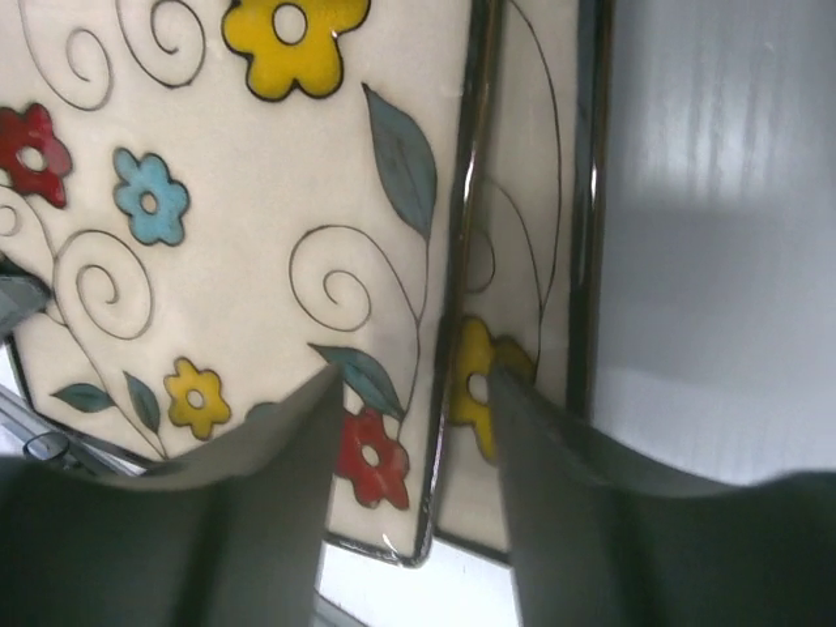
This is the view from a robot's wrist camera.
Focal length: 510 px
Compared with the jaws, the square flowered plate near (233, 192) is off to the left.
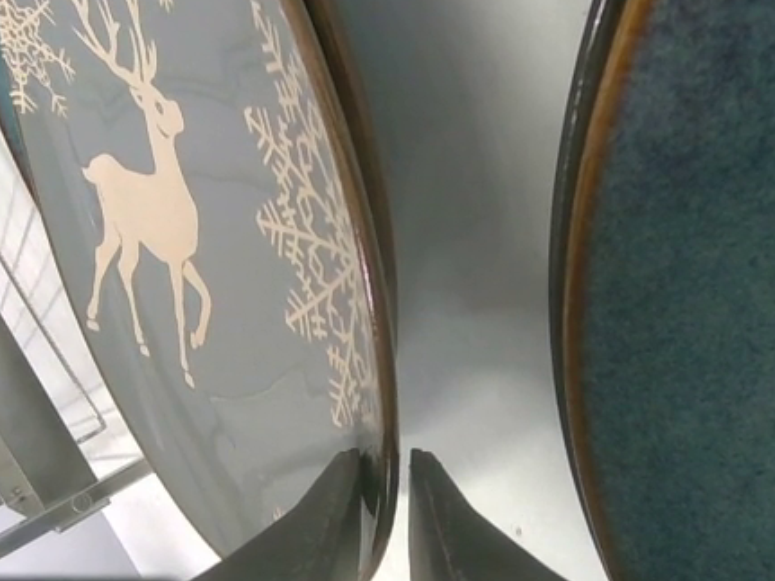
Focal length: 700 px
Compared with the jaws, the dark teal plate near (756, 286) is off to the right.
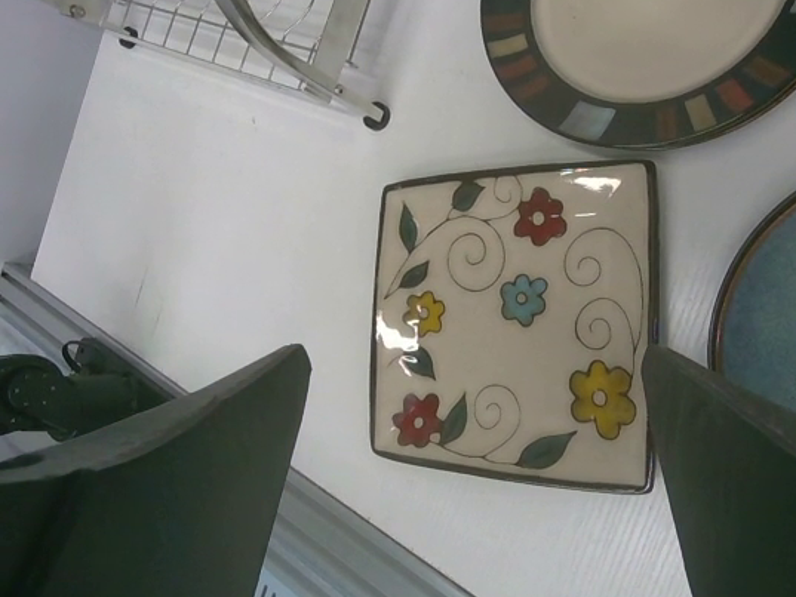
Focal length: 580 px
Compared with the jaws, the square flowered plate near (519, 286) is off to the right.
